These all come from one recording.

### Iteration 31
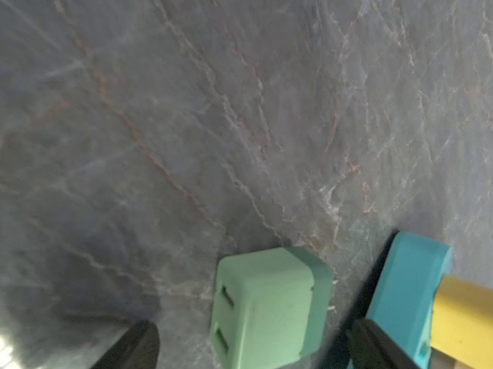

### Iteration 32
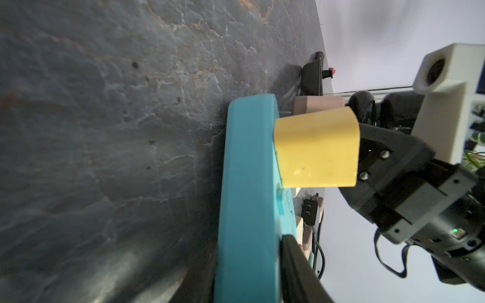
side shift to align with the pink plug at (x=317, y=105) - 54mm right.
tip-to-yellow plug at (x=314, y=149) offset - 34mm right, 50mm up, 12mm forward.
